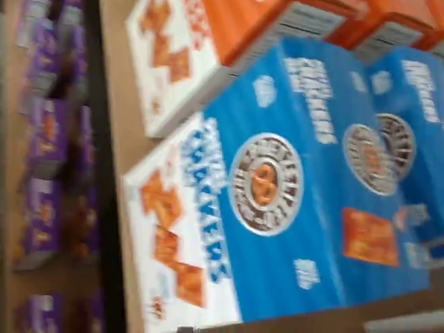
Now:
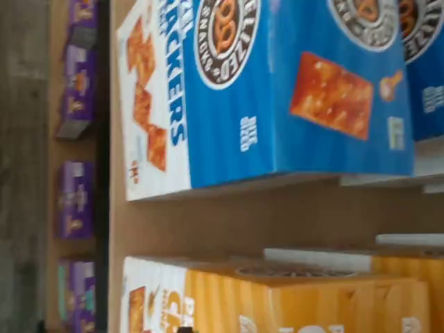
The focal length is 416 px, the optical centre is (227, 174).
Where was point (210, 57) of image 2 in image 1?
[251, 208]
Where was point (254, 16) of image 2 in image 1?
[294, 182]
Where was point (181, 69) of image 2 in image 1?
[217, 217]
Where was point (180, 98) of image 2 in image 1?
[218, 241]
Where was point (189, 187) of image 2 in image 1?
[239, 321]
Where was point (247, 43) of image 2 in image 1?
[291, 201]
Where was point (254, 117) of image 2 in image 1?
[314, 262]
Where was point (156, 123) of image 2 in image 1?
[187, 262]
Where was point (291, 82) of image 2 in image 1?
[340, 232]
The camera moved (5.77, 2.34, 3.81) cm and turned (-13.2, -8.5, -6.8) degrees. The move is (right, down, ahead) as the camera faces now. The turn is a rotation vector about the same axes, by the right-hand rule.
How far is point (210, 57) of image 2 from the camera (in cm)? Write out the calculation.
Same point in image 1: (251, 208)
Lens distortion: small
With the camera's turn undone = (251, 208) rotated by (13.2, 8.5, 6.8) degrees = (316, 118)
Shift in x = 316 − 210 = 106 px
Pixels from centre = 316 − 227 = 89 px
Depth = (focal length × move right − pixels from centre × move ahead) / shift = (416 × 5.77 − 89 × 3.81) / 106 = (2400.32 − 339.09) / 106 = 2061.23 / 106 = 19.4 cm
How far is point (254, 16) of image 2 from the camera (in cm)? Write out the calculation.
Same point in image 1: (294, 182)
Lens distortion: small
With the camera's turn undone = (294, 182) rotated by (13.2, 8.5, 6.8) degrees = (366, 96)
Shift in x = 366 − 254 = 112 px
Pixels from centre = 366 − 227 = 139 px
Depth = (focal length × move right − pixels from centre × move ahead) / shift = (416 × 5.77 − 139 × 3.81) / 112 = (2400.32 − 529.59) / 112 = 1870.73 / 112 = 16.7 cm
